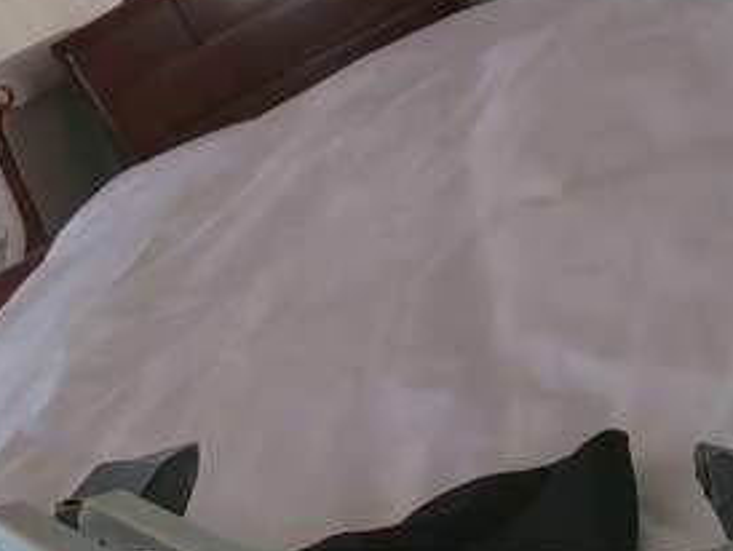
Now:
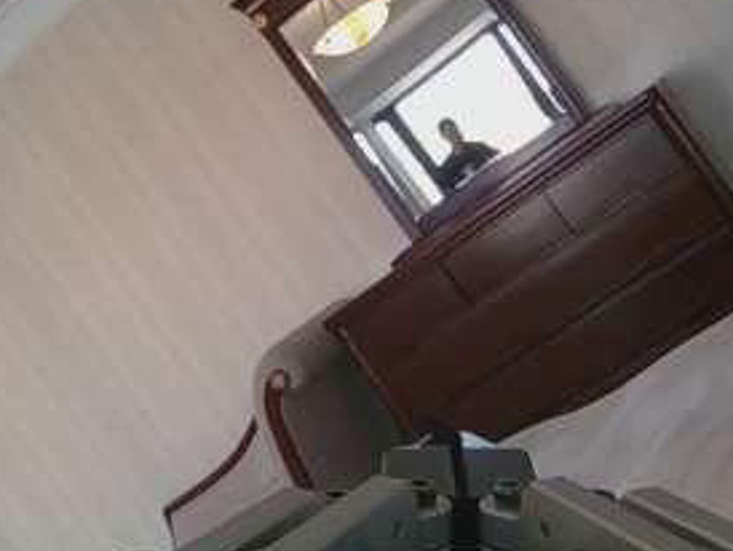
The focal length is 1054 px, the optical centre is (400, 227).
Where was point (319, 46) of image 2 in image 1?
out of view
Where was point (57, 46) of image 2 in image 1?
out of view
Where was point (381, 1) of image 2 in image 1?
out of view
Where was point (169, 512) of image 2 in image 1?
out of view
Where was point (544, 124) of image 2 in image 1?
out of view
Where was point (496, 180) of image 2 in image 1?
out of view
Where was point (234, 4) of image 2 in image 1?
out of view
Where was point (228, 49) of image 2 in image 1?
out of view
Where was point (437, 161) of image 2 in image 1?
out of view
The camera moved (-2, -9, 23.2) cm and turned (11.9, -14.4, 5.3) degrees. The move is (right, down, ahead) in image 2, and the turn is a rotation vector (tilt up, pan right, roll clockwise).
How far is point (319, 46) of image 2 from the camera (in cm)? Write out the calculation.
Same point in image 1: out of view, so can't triangulate
Depth by eye ≈ 341.7 cm
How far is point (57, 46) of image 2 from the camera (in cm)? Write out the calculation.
Same point in image 1: out of view, so can't triangulate
Depth by eye ≈ 371.0 cm
